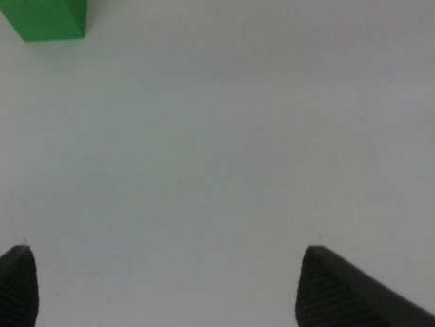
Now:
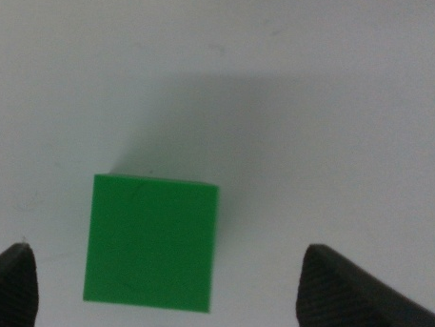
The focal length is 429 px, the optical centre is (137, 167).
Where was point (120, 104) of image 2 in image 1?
out of view
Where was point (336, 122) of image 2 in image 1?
out of view
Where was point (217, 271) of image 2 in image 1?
[96, 29]
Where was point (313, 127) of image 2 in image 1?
out of view
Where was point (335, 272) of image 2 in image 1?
on the gripper
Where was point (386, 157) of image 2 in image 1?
out of view
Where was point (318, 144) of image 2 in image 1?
out of view
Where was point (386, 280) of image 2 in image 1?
[200, 19]
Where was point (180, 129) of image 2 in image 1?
out of view
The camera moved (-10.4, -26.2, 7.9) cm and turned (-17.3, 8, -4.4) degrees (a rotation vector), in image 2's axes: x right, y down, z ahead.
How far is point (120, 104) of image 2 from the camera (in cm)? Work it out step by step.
In image 1: out of view, so can't triangulate
Estimated depth ≈ 21.4 cm
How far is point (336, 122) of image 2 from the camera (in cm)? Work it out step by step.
In image 1: out of view, so can't triangulate
Estimated depth ≈ 21.3 cm
